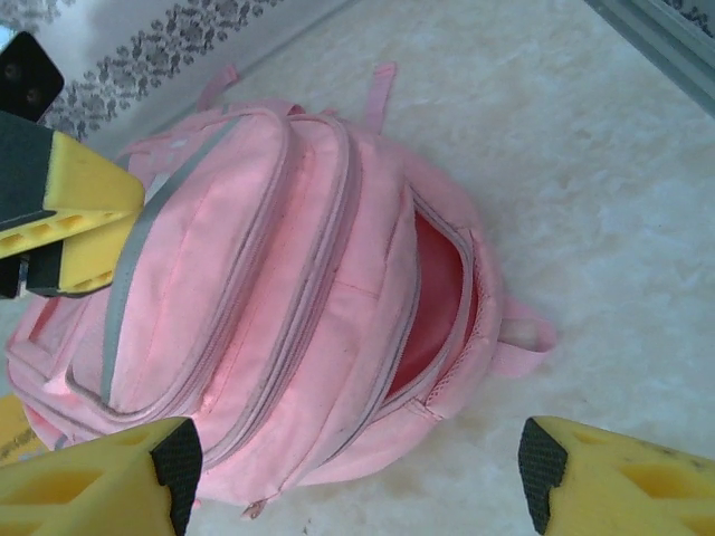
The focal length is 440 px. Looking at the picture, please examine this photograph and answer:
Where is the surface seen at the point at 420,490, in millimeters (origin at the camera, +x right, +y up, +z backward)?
(47, -162, -324)

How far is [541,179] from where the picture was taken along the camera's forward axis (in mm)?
379

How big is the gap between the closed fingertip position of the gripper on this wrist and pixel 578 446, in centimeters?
4.2

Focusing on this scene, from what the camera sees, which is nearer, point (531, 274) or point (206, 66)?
point (531, 274)

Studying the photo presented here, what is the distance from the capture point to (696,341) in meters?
0.291

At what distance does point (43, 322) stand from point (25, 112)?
0.204 meters

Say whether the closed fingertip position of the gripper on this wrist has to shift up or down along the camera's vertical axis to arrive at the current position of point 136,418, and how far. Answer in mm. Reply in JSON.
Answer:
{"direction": "down", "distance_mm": 41}

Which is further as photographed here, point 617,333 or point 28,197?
point 617,333

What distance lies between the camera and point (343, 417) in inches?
9.58

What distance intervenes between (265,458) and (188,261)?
4.62 inches

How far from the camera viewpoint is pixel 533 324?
0.337 metres

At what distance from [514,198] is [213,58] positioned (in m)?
0.480

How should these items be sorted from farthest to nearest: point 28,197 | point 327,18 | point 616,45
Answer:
point 327,18, point 616,45, point 28,197

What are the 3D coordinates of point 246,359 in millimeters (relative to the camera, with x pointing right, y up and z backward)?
(-61, -47, -239)

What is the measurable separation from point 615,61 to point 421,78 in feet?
0.608

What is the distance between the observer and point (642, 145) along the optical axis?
354 millimetres

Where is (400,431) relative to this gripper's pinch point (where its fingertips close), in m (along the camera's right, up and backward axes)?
(0.028, -0.071, -0.200)

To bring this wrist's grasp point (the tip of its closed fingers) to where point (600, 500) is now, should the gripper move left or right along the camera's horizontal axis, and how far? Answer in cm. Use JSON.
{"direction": "right", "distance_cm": 3.5}

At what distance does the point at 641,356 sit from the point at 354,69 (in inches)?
16.87

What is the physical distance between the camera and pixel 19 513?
2.32 inches

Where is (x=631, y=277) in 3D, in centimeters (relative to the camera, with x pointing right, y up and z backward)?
(20.2, -0.3, -32.1)

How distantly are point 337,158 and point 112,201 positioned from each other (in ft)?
0.420

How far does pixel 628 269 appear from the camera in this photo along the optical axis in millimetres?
324

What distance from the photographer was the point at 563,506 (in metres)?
0.075

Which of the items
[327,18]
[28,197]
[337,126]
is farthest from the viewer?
[327,18]

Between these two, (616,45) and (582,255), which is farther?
(616,45)

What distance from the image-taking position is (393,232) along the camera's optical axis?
0.266 m
